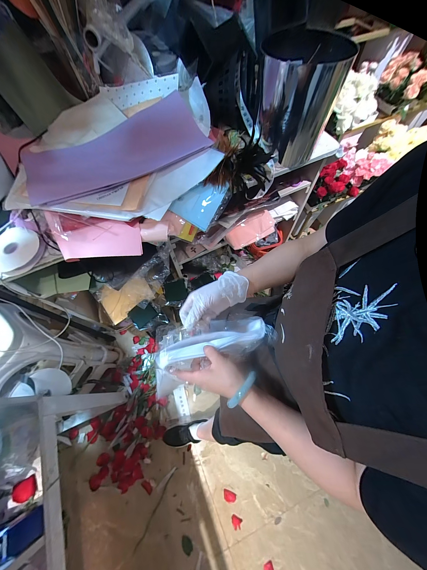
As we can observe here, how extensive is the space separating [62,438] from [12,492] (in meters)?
0.698

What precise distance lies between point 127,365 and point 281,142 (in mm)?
1306

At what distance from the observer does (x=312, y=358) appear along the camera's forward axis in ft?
0.812

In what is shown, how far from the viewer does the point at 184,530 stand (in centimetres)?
91.2

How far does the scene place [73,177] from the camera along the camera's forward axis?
628mm

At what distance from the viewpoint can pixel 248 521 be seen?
0.918 m

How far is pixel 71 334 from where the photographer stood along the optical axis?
1.015 meters

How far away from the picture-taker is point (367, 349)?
0.687 ft

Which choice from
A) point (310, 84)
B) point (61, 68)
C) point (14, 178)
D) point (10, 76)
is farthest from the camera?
point (61, 68)

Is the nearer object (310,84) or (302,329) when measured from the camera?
(302,329)

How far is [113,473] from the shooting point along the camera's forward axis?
3.249 feet

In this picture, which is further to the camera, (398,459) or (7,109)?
(7,109)

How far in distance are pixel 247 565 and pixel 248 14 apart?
2.216 meters

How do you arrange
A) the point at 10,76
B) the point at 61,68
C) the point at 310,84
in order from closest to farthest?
the point at 310,84, the point at 10,76, the point at 61,68

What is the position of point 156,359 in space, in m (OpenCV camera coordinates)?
(-0.325, 0.429, 1.166)

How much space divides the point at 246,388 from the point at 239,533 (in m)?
1.095

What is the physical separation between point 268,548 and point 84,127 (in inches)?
75.49

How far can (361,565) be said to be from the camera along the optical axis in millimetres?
881

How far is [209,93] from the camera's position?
0.691m

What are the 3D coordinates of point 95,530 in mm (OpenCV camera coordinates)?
(-526, 1097, 908)

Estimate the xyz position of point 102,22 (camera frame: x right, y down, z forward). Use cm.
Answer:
(-41.9, -99.1, 76.8)

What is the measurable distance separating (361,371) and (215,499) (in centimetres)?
118.4

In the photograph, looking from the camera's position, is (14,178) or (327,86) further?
(14,178)
